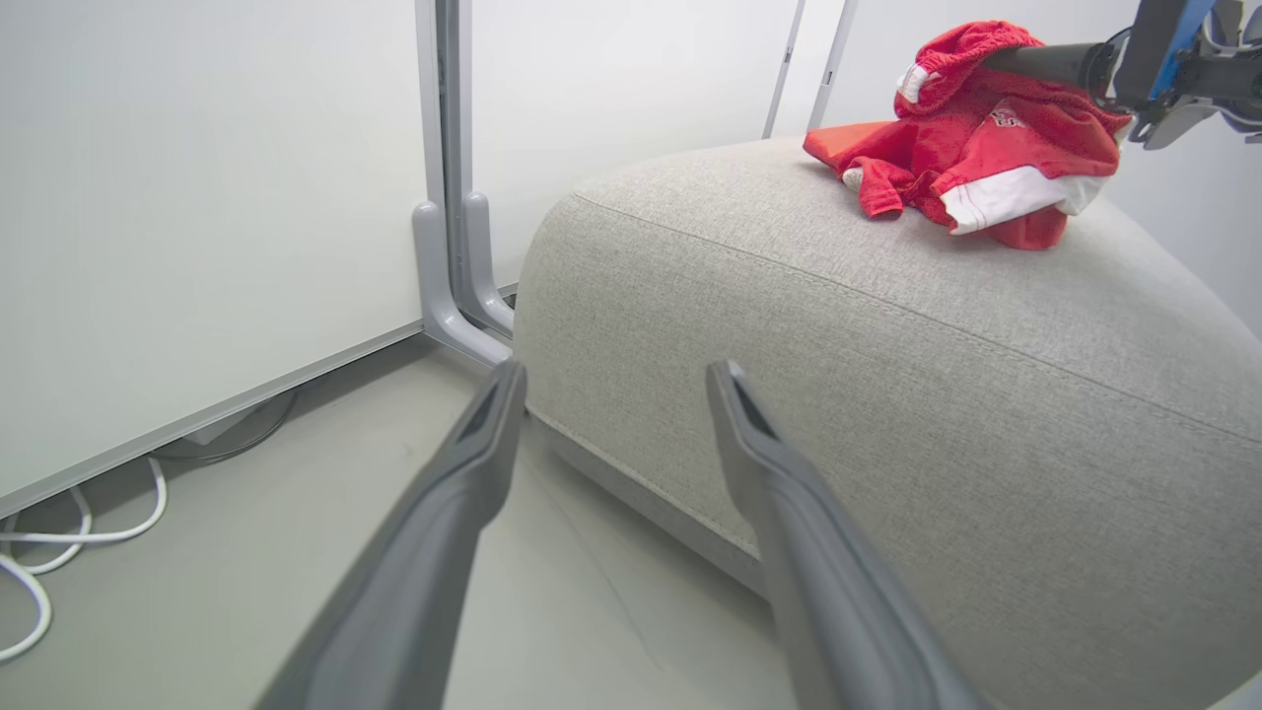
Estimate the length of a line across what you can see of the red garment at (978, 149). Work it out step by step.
Physical size ≈ 14.7 cm
Edges: (899, 82), (1065, 222)
Apparent size = √((1065 - 899)² + (222 - 82)²) = 217 px
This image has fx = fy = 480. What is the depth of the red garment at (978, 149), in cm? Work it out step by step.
Depth = focal length × physical size / apparent size = 480 × 14.7 / 217 = 32.5 cm
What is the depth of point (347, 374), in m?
0.67
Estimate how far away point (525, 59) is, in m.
0.64
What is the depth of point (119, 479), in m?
0.47
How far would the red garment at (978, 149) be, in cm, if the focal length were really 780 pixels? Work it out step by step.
Depth = focal length × physical size / apparent size = 780 × 14.7 / 217 = 52.8 cm
